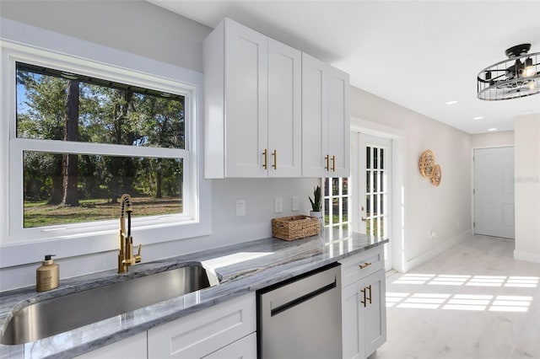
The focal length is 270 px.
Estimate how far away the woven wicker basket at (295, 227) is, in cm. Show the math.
Edges: (271, 230), (319, 224)
True size ≈ 37.9 cm
Size in the image = √((319 − 271)² + (230 − 224)²) = 48 px
Depth = focal length × true size ÷ size in the image = 270 × 37.9 ÷ 48 = 213.2 cm
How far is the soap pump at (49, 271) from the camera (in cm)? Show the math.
Edges: (47, 254), (47, 291)
True size ≈ 15.8 cm
Size in the image = 291 − 254 = 37 px
Depth = focal length × true size ÷ size in the image = 270 × 15.8 ÷ 37 = 115.3 cm
